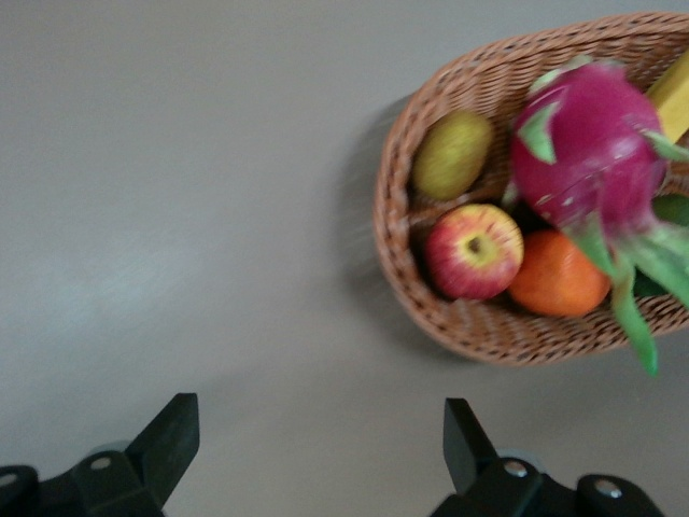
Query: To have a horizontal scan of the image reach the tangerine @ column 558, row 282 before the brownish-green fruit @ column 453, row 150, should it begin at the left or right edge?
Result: right
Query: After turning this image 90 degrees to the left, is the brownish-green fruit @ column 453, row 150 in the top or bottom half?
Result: top
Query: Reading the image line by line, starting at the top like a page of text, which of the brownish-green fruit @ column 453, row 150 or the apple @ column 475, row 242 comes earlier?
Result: the brownish-green fruit
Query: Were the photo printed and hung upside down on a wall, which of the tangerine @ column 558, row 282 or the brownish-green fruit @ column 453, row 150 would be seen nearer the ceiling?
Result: the tangerine
